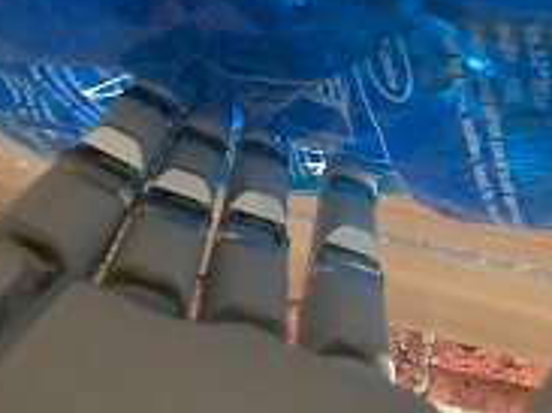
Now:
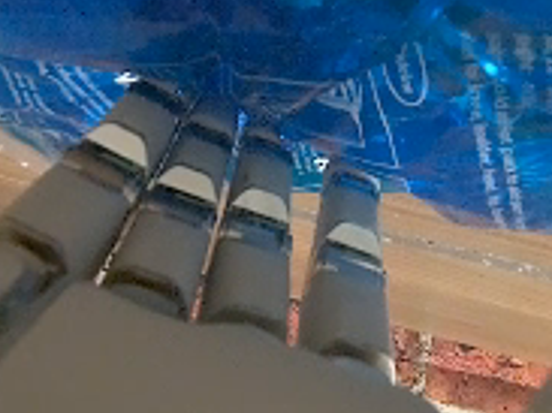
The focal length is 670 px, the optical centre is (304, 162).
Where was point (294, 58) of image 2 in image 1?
[279, 57]
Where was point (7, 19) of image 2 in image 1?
out of view
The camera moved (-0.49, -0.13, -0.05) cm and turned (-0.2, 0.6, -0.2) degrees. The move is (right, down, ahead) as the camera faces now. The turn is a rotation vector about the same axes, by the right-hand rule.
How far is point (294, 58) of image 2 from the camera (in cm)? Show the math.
Match in image 1: (279, 57)
Lens distortion: small, but non-square pixels can throw off triangulation
Estimated depth ~ 12.8 cm
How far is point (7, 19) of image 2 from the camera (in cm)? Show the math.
Match in image 1: out of view, so can't triangulate
Estimated depth ~ 15.2 cm
